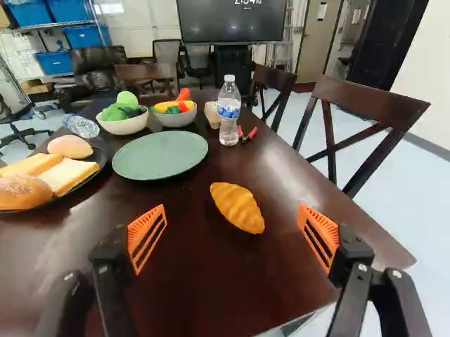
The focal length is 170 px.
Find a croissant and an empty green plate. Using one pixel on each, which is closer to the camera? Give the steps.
Croissant: pixel (238, 208), depth ≈ 28.6 cm
Empty green plate: pixel (161, 154), depth ≈ 48.6 cm
Depths: 28.6 < 48.6
Answer: croissant
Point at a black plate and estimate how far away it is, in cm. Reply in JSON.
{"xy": [103, 160], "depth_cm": 45.9}
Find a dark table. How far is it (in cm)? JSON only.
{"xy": [189, 274], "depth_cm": 24.0}
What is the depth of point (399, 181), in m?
1.468
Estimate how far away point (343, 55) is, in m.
4.286
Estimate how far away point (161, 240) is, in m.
0.282
